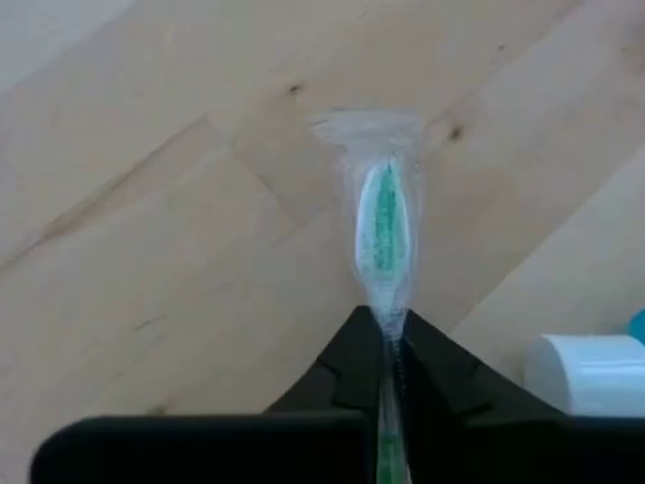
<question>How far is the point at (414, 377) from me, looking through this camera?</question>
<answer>0.077m</answer>
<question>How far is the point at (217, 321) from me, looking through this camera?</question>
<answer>0.112m</answer>
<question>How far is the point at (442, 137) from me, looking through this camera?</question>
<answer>0.126m</answer>
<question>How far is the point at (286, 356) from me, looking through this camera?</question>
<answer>0.109m</answer>
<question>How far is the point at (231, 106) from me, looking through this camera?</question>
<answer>0.131m</answer>
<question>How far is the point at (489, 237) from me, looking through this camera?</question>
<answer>0.117m</answer>
